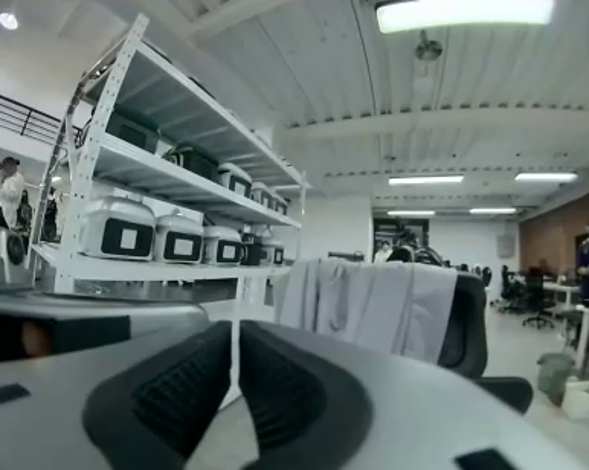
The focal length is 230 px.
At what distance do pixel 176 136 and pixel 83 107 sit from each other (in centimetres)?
452.2

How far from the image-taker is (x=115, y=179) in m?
0.99

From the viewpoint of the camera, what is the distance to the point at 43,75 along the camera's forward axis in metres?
2.34

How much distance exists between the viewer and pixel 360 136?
314.9cm

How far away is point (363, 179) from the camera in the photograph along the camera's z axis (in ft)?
15.39

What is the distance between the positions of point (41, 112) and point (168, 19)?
5406 millimetres

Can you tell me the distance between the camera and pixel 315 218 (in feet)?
18.75

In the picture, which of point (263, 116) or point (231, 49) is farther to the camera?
point (263, 116)

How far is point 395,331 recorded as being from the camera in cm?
26.2

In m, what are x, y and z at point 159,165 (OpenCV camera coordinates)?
(-0.514, -0.264, 0.752)

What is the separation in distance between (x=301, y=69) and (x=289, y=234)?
4.27 metres

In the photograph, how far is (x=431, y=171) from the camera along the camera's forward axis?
13.210 feet

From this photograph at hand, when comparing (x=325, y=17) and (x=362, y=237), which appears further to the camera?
(x=362, y=237)

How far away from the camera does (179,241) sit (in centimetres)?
105.3

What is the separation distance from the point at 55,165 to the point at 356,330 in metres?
1.30

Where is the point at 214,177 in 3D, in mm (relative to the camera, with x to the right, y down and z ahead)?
(-454, -327, 1231)

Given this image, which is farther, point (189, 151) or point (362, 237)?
point (362, 237)

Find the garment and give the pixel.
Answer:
[380, 304]
